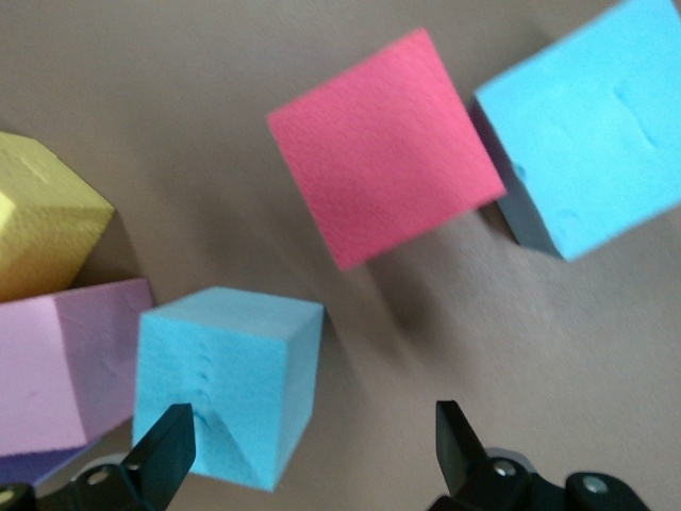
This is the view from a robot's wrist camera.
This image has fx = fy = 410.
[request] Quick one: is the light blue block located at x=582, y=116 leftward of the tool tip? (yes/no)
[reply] No
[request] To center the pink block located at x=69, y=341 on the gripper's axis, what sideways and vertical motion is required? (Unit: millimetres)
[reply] Left by 101 mm; up by 25 mm
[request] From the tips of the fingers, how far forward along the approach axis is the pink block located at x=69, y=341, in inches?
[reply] About 0.3 in
